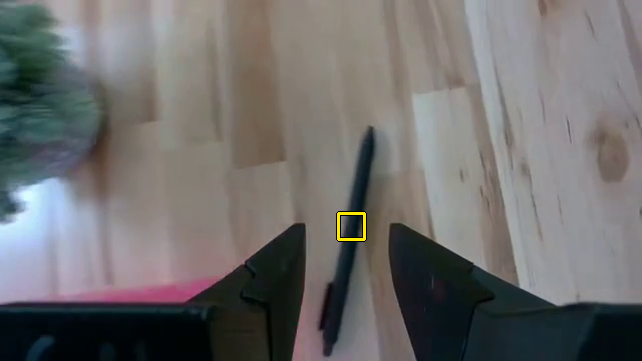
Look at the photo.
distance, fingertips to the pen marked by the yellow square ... 100 millimeters
